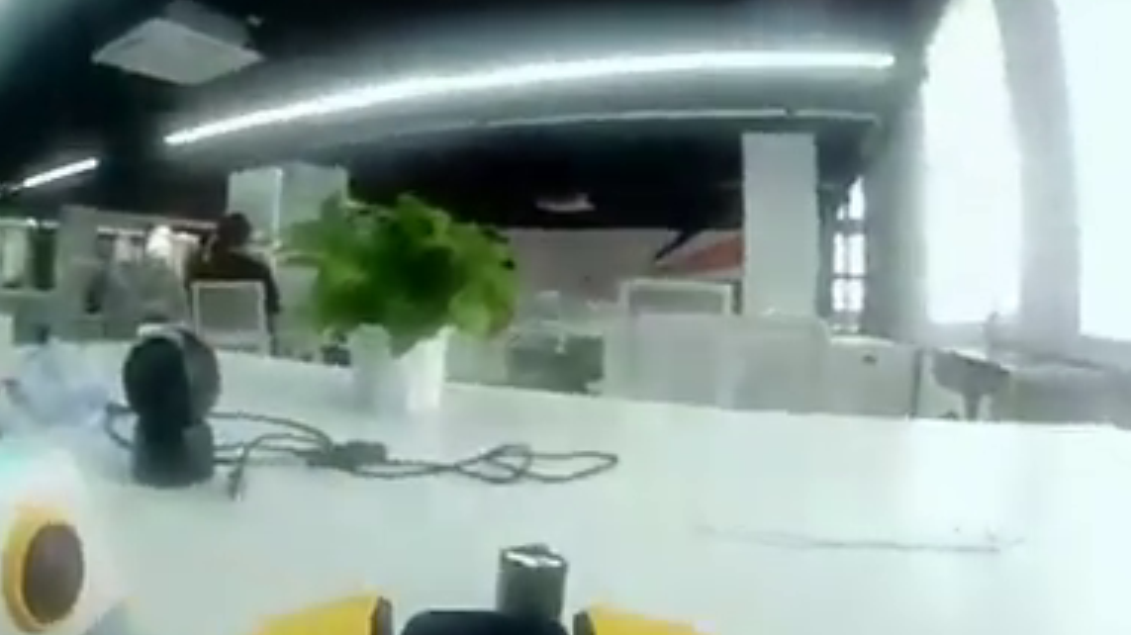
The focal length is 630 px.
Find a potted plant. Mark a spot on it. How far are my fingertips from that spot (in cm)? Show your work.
Where the fingertips would meet: at (562, 567), depth ≈ 12.8 cm
Potted plant: at (408, 274), depth ≈ 87.0 cm
Forward = object depth − fingertip depth = 87.0 − 12.8 = 74.2 cm
Right of the fingertips ≈ -15.2 cm
Down from the fingertips ≈ -10.5 cm
Distance = √(forward² + right² + down²) = √(74.2² + (-15.2)² + (-10.5)²) = 76.5 cm
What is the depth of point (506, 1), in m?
3.393
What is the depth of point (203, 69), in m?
3.962
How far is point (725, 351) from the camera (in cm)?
140.5
